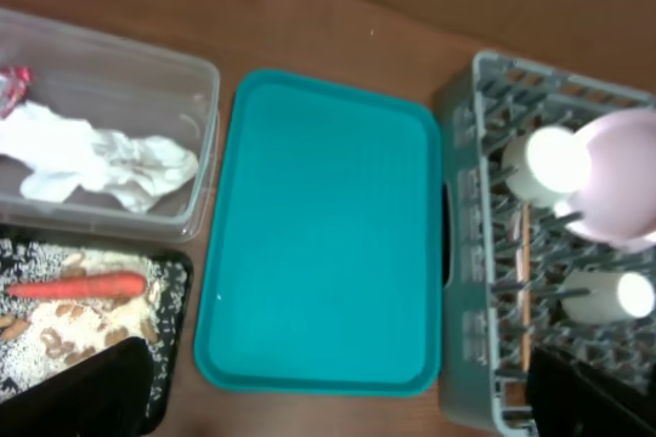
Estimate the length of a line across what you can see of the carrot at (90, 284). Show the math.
Real size: about 13.2 cm
Edge pixels: (12, 284), (146, 284)
Size in the image = 146 - 12 = 134 px
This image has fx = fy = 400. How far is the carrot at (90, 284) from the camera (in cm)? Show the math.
Distance = focal length * real size / size in the image = 400 * 13.2 / 134 = 39.4 cm
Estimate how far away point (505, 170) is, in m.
0.539
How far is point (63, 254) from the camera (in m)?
0.429
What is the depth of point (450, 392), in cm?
48.7
